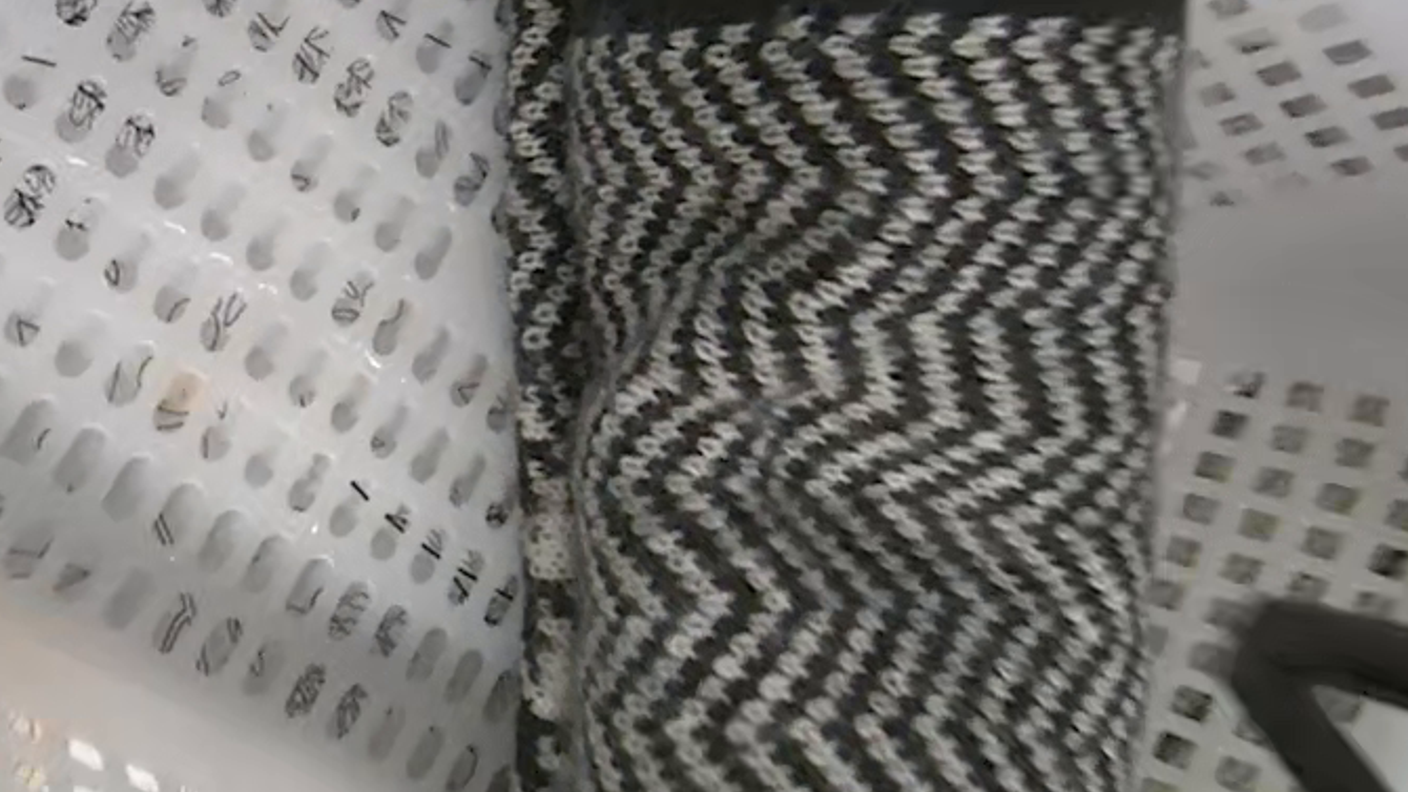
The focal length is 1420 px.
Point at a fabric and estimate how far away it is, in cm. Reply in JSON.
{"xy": [860, 204], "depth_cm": 23.1}
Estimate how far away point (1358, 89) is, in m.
0.288
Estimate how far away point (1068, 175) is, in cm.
23.2
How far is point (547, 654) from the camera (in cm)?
28.3
